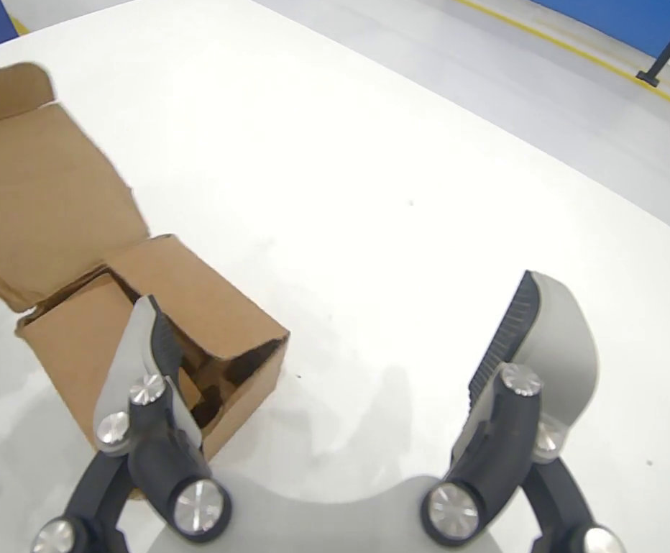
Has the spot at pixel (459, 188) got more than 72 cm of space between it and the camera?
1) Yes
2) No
2
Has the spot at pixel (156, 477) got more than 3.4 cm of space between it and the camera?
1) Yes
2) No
1
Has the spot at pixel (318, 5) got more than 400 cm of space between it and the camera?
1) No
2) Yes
1
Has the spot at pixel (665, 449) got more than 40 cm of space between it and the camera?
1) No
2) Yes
1
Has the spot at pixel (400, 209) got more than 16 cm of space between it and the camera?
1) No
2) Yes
2
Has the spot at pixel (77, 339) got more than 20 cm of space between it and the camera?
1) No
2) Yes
1
